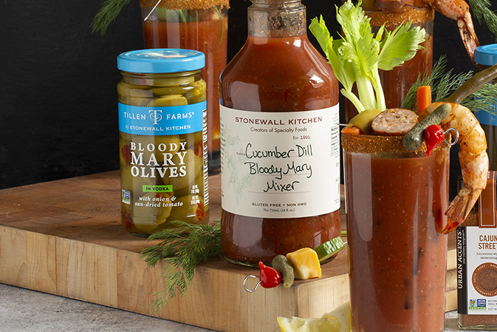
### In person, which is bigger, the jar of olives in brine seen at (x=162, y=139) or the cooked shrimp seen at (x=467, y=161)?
the jar of olives in brine

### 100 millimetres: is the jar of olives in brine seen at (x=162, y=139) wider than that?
no

